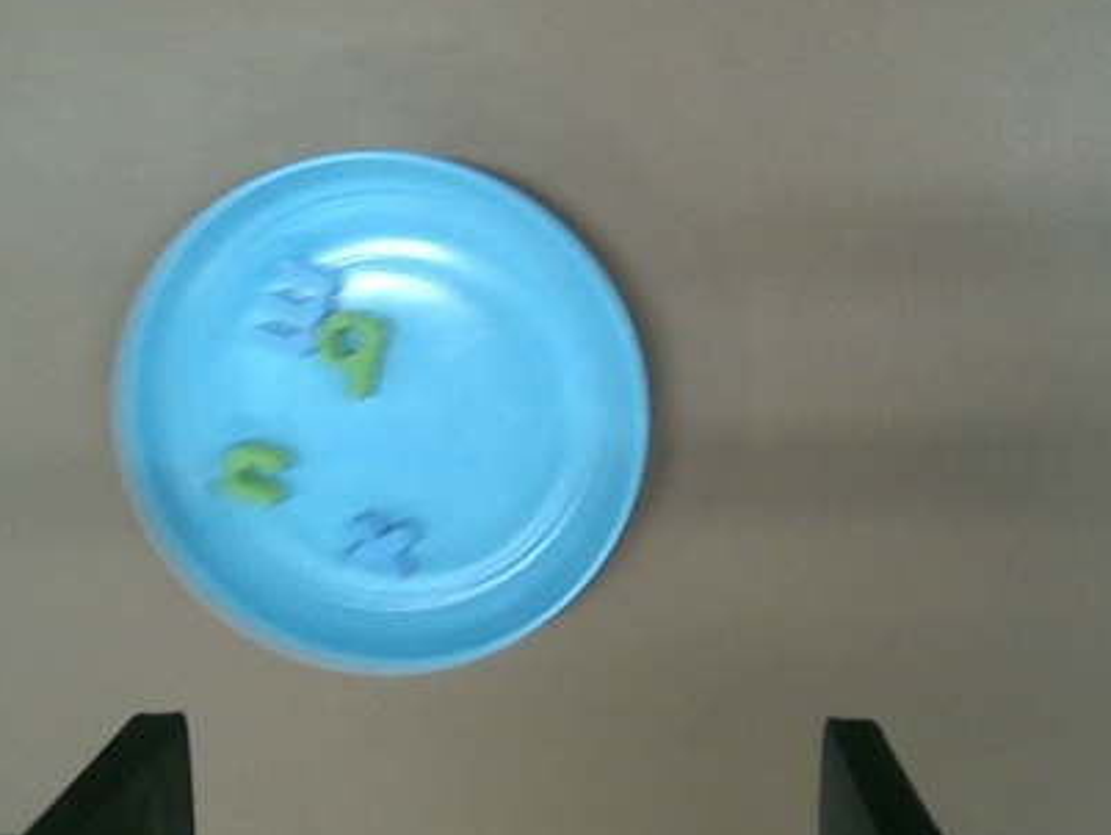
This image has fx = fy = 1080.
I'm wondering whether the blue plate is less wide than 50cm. yes
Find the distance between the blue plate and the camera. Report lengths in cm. 42cm
